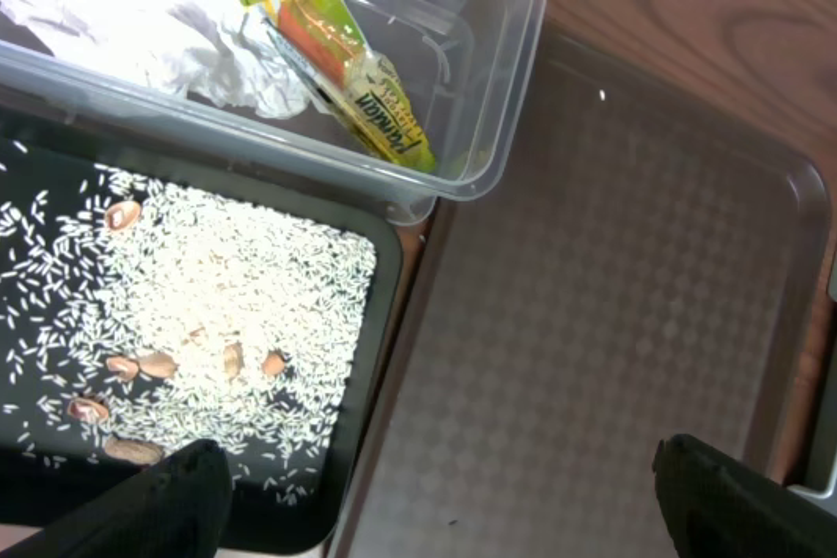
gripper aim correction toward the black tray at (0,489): 8.8 in left; 5.3 in down
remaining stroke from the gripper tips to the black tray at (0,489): 4.5 in
